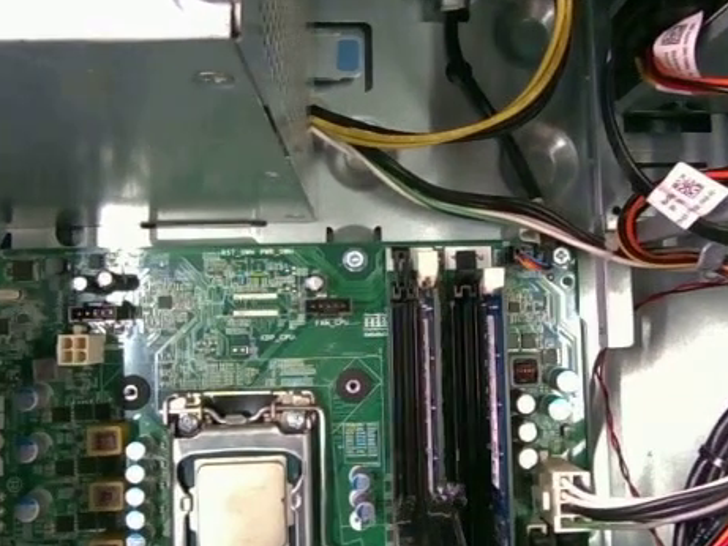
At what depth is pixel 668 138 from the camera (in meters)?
0.228

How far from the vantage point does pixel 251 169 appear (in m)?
0.148

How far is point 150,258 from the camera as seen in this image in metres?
0.218

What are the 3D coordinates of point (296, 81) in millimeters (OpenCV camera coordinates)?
(-17, -49, 160)

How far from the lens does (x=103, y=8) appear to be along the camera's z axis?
7.8 cm

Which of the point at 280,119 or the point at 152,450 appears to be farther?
the point at 152,450

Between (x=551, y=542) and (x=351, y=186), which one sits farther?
(x=351, y=186)

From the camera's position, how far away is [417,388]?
0.684ft

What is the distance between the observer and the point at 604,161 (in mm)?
227

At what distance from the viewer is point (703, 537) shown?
0.166 metres

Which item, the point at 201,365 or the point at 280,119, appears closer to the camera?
the point at 280,119

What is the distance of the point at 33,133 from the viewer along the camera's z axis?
11.7cm

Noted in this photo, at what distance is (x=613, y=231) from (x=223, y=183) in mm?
128

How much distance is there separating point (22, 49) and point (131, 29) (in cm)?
1.5

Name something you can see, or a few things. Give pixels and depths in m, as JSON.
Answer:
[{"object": "socket", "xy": [240, 499], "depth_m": 0.207}]

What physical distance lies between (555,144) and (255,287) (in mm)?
123

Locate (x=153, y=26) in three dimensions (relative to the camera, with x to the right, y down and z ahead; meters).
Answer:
(-0.026, -0.031, 0.078)
